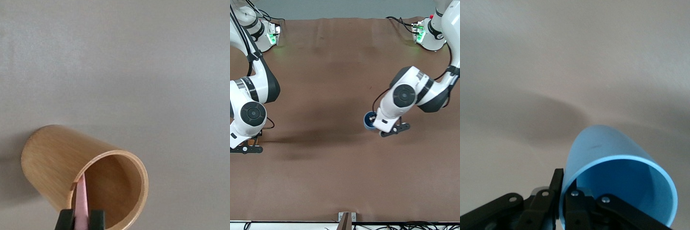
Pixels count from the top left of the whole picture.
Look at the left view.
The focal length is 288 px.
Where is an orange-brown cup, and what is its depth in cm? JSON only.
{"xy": [59, 159], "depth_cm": 25.7}
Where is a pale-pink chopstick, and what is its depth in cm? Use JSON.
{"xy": [83, 203], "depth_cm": 17.8}
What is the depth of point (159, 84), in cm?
41.0
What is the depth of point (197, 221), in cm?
51.4
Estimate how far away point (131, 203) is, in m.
0.278
